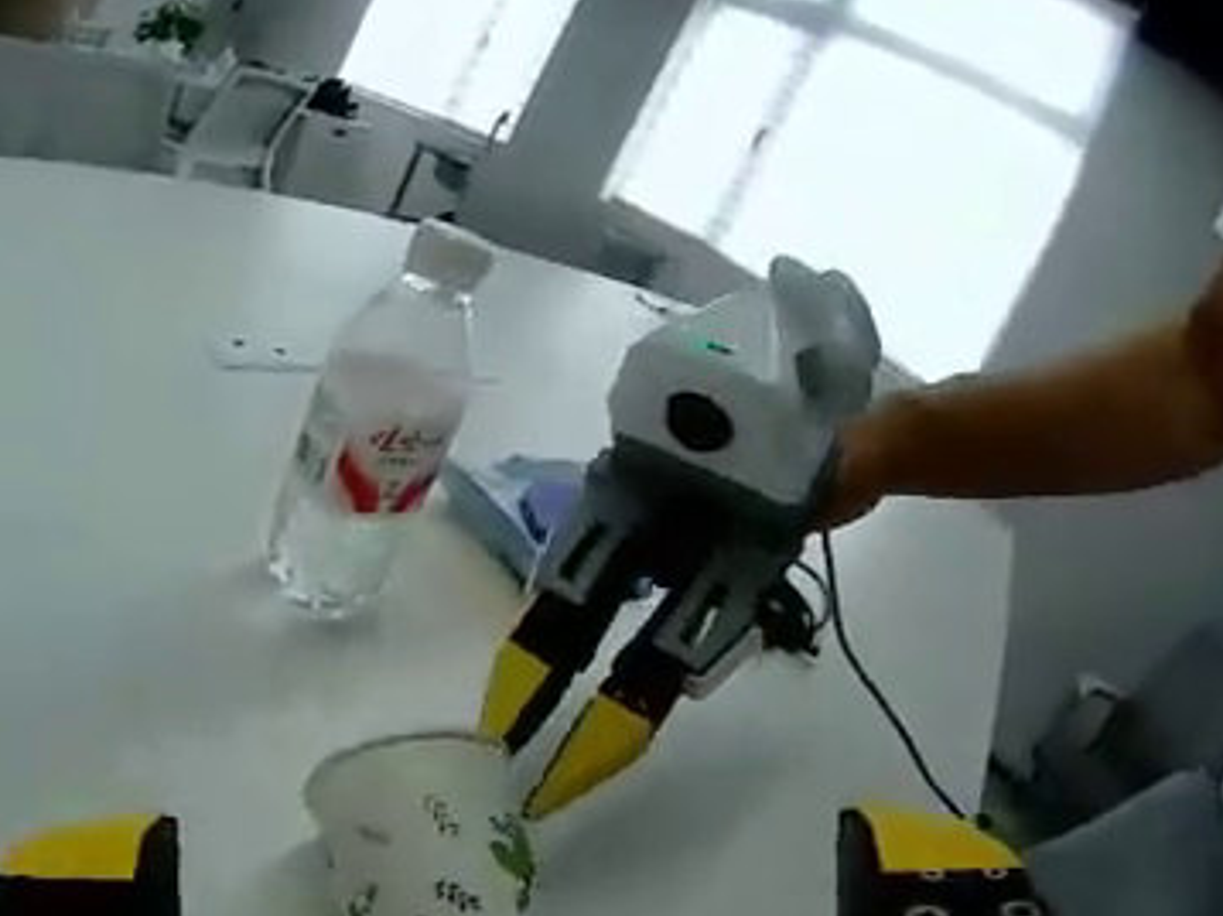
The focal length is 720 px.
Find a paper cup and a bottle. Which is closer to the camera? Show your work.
Paper cup: at (415, 811), depth ≈ 17.8 cm
Bottle: at (387, 408), depth ≈ 26.3 cm
Depths: 17.8 < 26.3
Answer: paper cup
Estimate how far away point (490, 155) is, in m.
3.315
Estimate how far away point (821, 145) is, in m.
2.351
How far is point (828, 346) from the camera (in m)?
0.207
